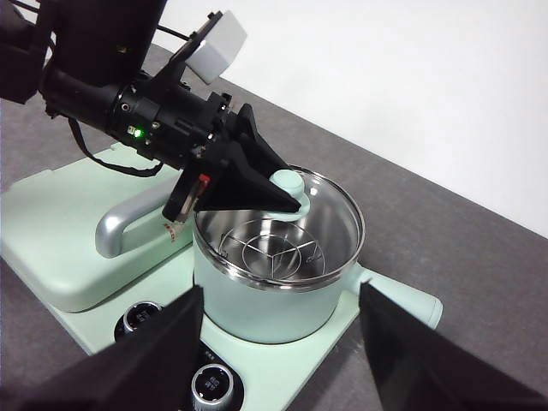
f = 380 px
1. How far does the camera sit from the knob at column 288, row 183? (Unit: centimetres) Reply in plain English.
It's about 32.4 centimetres away.
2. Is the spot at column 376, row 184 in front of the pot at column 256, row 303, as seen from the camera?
Nope
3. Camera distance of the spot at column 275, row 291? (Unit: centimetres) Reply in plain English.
Maybe 30.2 centimetres.
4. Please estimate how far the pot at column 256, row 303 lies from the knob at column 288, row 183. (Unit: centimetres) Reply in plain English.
About 10.2 centimetres.
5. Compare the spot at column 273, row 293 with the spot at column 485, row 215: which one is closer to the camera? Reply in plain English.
Going with the spot at column 273, row 293.
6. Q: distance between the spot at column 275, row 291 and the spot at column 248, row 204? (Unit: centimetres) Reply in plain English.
I get 7.3 centimetres.
